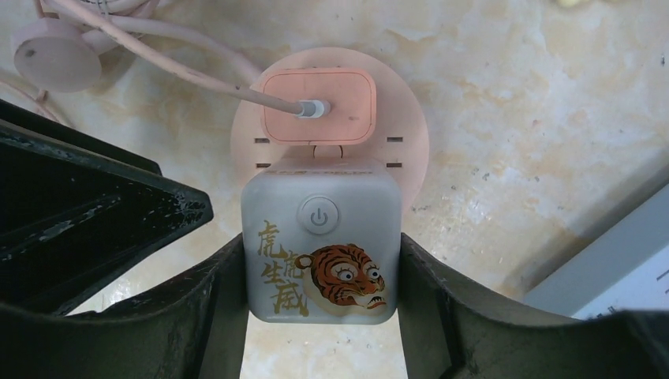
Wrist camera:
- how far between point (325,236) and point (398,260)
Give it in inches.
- 1.1in.
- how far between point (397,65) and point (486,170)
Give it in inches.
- 3.1in.
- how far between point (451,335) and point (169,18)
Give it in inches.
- 8.4in.
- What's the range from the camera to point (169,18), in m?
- 0.194m.
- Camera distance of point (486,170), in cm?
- 19.4cm.
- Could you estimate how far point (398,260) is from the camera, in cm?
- 12.2cm.
